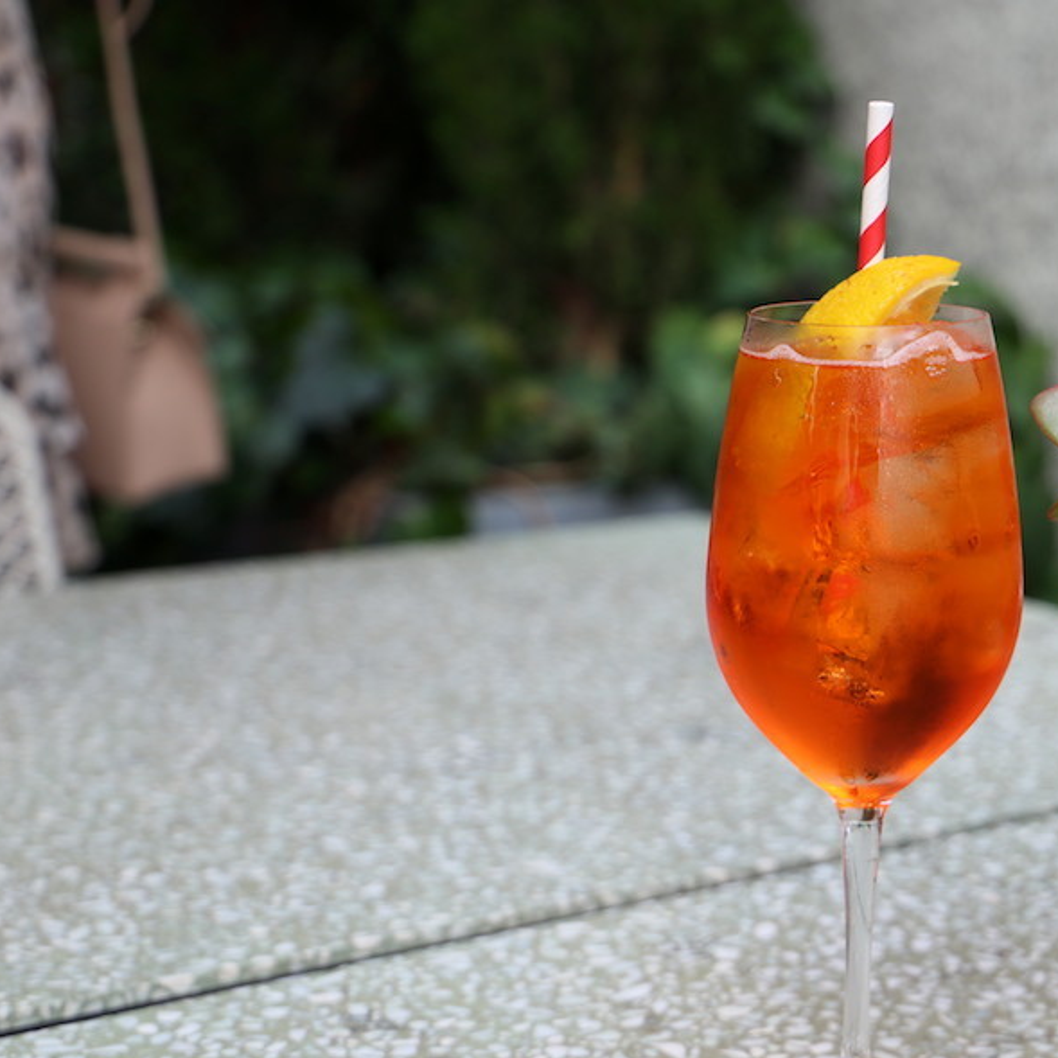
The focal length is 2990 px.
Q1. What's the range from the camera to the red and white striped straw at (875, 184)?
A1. approx. 74.9 centimetres

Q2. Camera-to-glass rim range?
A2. approx. 74.0 centimetres

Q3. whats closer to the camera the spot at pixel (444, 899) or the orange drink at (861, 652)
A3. the orange drink at (861, 652)

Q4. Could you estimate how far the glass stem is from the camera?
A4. approx. 74.1 centimetres

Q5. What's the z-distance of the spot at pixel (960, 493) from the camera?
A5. approx. 72.5 centimetres

